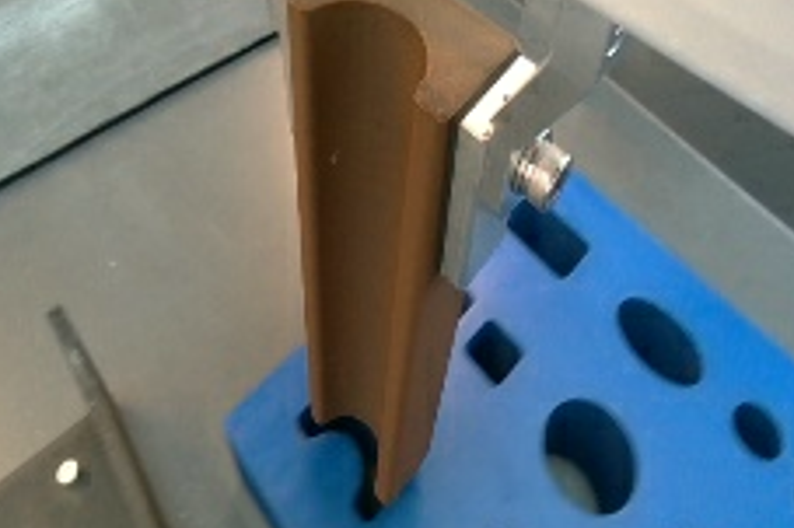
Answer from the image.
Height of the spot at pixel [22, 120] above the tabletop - 2 centimeters.
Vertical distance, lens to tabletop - 28 centimeters.
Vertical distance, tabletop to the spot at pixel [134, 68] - 2 centimeters.
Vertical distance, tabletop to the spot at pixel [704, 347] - 5 centimeters.
